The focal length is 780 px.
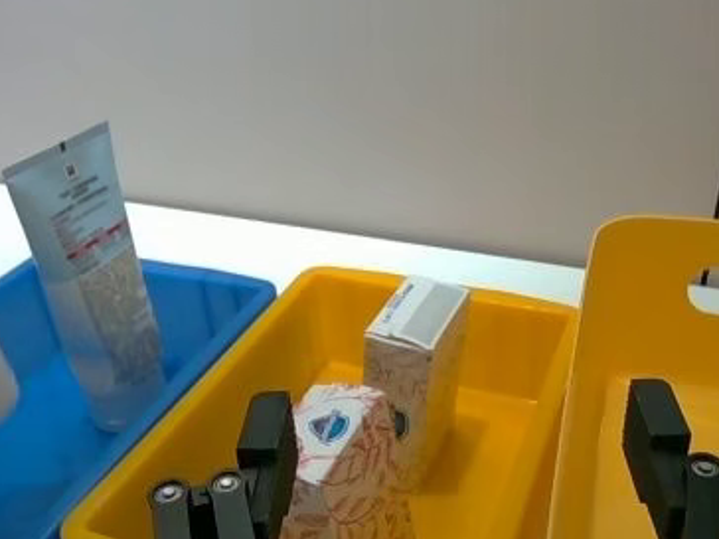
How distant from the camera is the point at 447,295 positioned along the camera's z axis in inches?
14.92

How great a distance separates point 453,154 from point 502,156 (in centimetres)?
3.9

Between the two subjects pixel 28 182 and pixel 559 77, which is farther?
pixel 559 77

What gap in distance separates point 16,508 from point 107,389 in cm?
7.5

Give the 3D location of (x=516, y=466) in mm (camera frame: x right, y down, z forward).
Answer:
(70, 88, 338)

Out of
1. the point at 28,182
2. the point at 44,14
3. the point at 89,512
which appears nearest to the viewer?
the point at 89,512

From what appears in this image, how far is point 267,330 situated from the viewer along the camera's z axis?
436 mm

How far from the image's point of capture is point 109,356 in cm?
42.3

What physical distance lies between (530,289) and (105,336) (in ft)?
0.990

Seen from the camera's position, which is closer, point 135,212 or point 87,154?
point 87,154

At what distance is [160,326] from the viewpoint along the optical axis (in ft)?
1.662

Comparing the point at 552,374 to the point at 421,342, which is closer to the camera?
the point at 421,342

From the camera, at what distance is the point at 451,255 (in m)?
0.623

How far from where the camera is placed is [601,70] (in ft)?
1.676

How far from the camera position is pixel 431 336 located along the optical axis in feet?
1.156

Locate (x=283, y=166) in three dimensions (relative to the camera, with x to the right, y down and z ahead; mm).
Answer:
(-62, -85, 662)

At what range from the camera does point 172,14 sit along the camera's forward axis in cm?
63.1

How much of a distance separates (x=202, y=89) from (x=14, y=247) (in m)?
0.210

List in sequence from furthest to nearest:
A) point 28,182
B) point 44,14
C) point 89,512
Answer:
point 44,14 → point 28,182 → point 89,512

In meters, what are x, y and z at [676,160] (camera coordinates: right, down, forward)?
(0.216, -0.074, 0.515)

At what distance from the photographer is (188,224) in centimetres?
69.8

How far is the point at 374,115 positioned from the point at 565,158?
15.0cm

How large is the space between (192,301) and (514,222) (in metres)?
0.251
